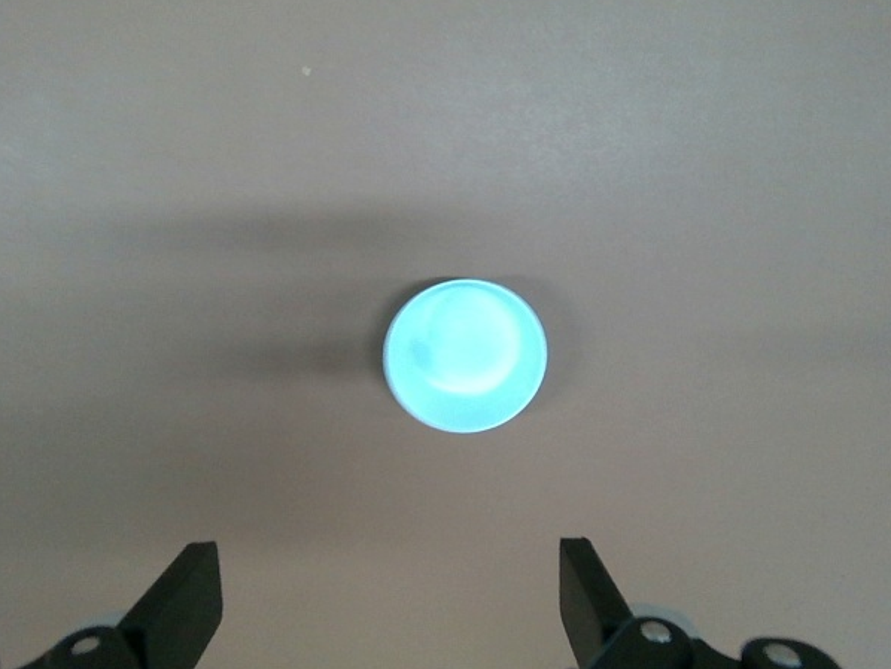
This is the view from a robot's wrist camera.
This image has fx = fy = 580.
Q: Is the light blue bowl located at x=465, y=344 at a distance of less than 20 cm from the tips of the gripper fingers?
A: no
